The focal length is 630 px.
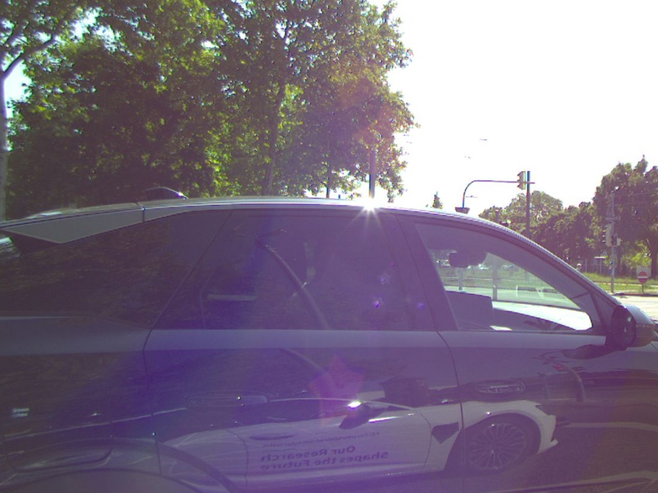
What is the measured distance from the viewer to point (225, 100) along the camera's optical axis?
2047 centimetres

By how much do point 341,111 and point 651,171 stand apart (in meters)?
50.6

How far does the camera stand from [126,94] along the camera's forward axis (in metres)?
27.6

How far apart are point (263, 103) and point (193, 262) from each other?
18491 mm

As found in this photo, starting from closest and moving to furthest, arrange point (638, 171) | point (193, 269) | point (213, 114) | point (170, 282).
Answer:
point (170, 282) → point (193, 269) → point (213, 114) → point (638, 171)

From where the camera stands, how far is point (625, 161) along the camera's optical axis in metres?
64.0

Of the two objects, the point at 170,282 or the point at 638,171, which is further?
the point at 638,171

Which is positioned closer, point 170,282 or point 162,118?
point 170,282

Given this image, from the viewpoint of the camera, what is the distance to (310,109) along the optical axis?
2136 centimetres

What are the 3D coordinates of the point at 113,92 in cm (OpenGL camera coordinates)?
(-832, 576, -2548)

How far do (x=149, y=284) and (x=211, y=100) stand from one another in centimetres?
2381

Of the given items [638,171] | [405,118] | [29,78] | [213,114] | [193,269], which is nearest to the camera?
[193,269]

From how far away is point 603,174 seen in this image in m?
63.5

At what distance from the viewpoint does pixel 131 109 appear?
25884mm

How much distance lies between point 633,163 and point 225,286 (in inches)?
2660

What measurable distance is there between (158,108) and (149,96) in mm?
540

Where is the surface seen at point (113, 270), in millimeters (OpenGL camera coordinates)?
(-600, -65, -1834)

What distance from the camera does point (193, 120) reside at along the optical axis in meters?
25.4

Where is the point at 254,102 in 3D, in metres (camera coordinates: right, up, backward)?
(-2.26, 4.28, -19.83)

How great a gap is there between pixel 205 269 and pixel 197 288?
0.21 ft

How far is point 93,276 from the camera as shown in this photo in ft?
5.88

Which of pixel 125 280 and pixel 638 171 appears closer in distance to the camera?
pixel 125 280

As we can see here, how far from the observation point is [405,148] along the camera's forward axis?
1373 inches
